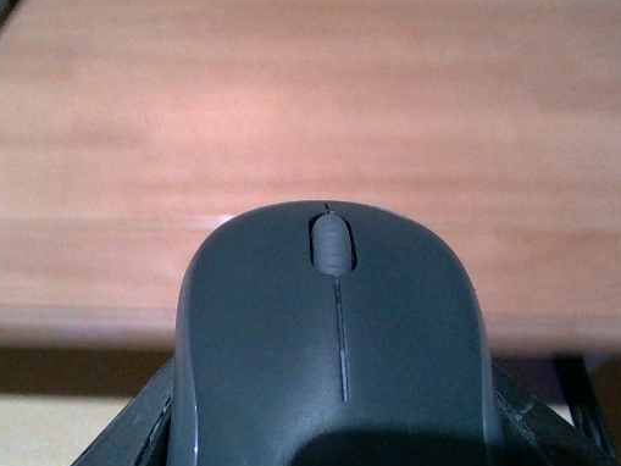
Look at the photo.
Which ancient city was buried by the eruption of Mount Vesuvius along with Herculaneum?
Pompeii
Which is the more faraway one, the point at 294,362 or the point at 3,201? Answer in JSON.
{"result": "point at 3,201"}
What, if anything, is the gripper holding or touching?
It appears to be holding a dark computer mouse.
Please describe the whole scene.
A dark computer mouse with a grey scroll wheel fills the lower middle of the view, with dark gripper parts on either side of it. Behind it is a blurry, reddish-brown wooden surface with its edge running across the picture. Below that edge there is a dark band and a pale area.
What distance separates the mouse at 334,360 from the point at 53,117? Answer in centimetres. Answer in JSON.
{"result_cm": 24.5}
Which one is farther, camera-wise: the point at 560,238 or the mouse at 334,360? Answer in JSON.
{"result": "point at 560,238"}
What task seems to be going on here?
A computer mouse seems to be being picked up or moved to or from a wooden surface.
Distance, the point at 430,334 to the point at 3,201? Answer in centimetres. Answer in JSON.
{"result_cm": 21.4}
